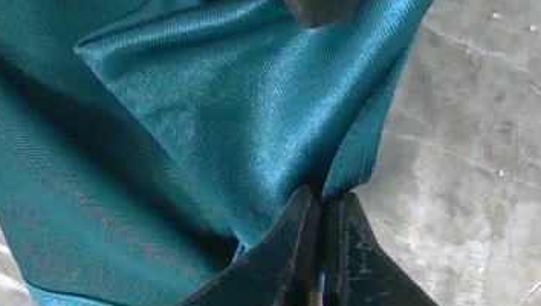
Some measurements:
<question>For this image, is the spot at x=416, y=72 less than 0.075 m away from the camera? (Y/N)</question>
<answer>N.</answer>
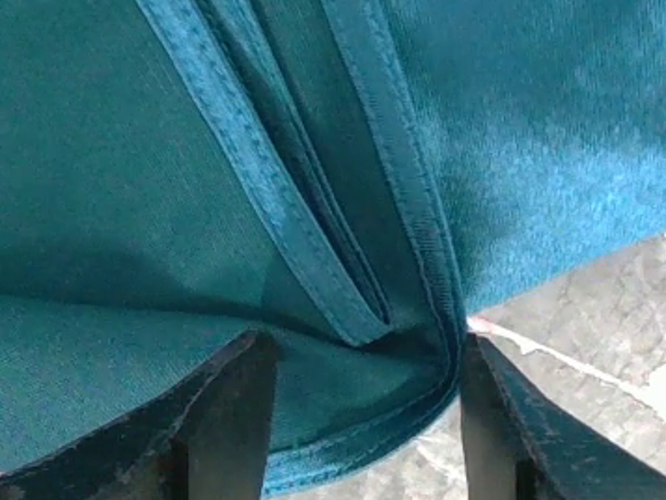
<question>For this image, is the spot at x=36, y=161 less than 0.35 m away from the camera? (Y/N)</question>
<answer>Y.</answer>
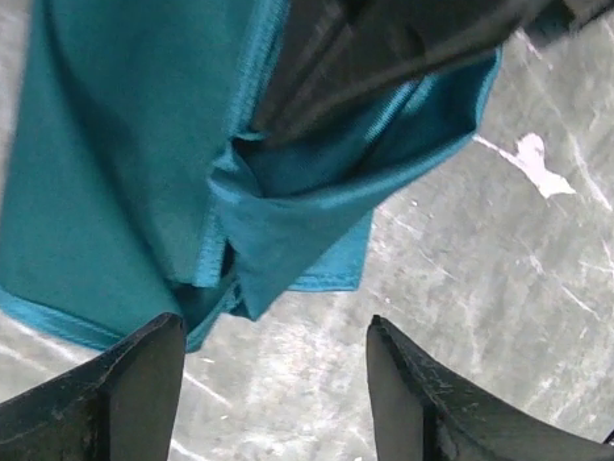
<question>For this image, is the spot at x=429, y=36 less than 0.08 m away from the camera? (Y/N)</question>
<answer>N.</answer>
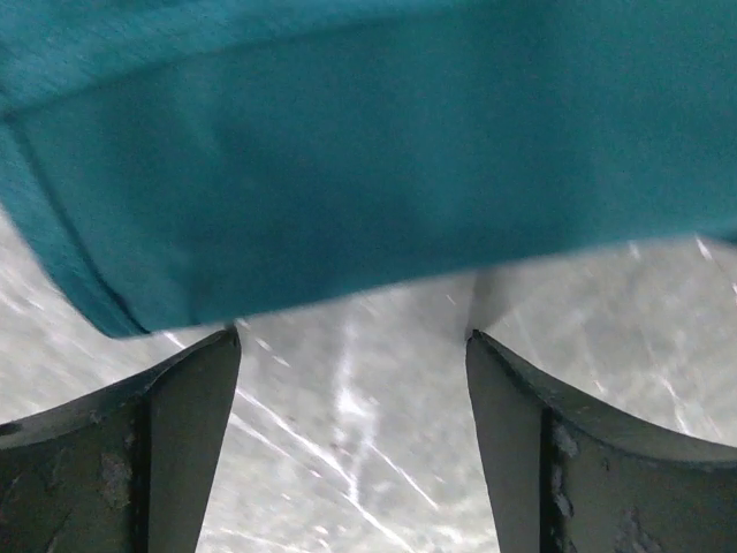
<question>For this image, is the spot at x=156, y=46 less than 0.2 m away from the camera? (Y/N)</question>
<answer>Y.</answer>
